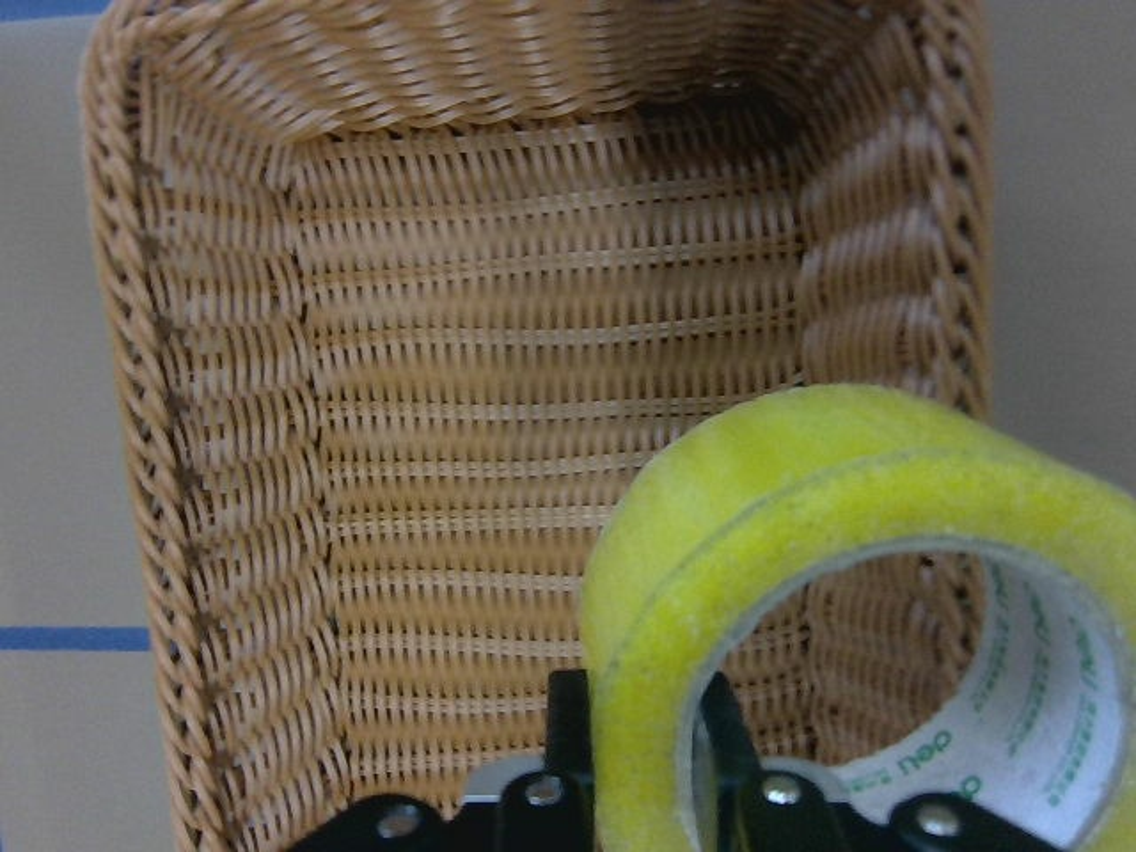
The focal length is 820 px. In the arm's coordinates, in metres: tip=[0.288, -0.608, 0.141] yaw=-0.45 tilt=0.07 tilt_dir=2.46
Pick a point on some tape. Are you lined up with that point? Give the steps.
Tape: at (803, 483)
Where the gripper would land: (636, 724)
Error right in the picture ~ 0.027 m
Error up in the picture ~ 0.052 m
Picture right, in the arm's axes = (cos(yaw), sin(yaw)) = (cos(-0.45), sin(-0.45)) = (0.900, -0.435)
Picture up, in the arm's axes = (-sin(yaw), cos(yaw)) = (0.435, 0.900)
Move = error right * picture right + error up * picture up = 0.027 * (0.900, -0.435) + 0.052 * (0.435, 0.900) = (0.047, 0.035) m
Goal = tip + move = (0.288, -0.608) + (0.047, 0.035) = (0.335, -0.573) m
Length of the move = sqrt(0.047**2 + 0.035**2) = 0.059 m
Lined up (within 0.02 m)? 0.059 >= 0.02, so no
